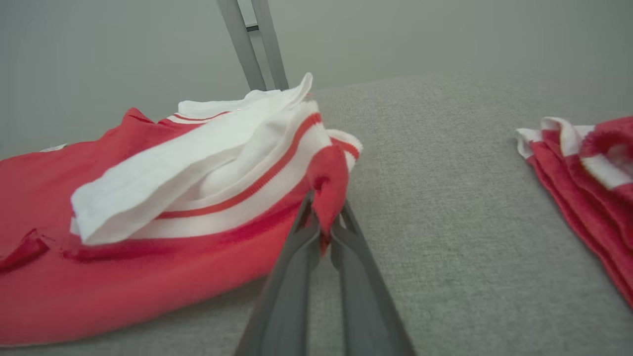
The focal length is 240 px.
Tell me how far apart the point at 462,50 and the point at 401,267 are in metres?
0.587

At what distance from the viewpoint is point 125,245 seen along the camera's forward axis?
0.129 metres

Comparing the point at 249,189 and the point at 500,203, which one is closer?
the point at 249,189

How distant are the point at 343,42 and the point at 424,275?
0.528 metres

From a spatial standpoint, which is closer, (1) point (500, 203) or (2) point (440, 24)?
(1) point (500, 203)

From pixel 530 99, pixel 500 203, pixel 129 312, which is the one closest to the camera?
pixel 129 312

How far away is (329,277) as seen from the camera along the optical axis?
0.121 m

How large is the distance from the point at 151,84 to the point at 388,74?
1.860 ft

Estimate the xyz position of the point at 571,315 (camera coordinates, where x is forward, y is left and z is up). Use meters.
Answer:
(0.095, -0.105, -0.057)

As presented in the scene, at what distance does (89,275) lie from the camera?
129 mm

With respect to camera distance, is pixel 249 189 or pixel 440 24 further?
pixel 440 24

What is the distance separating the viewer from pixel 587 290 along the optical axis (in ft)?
0.327

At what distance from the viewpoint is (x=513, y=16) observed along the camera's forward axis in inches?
18.69

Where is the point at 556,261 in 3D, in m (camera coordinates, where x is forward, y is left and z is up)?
(0.110, -0.113, -0.039)

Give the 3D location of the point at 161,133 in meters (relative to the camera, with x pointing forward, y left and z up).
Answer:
(0.239, 0.155, 0.044)

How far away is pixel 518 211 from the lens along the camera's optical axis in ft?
0.431

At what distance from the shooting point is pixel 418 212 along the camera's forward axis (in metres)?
0.140

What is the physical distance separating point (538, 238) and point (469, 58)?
56.0 cm

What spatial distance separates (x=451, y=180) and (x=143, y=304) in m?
0.180

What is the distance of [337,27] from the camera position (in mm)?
501

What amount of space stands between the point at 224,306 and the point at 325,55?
542mm

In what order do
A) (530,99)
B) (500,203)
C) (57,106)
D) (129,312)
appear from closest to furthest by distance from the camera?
(129,312), (500,203), (530,99), (57,106)

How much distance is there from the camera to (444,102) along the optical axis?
0.227 m
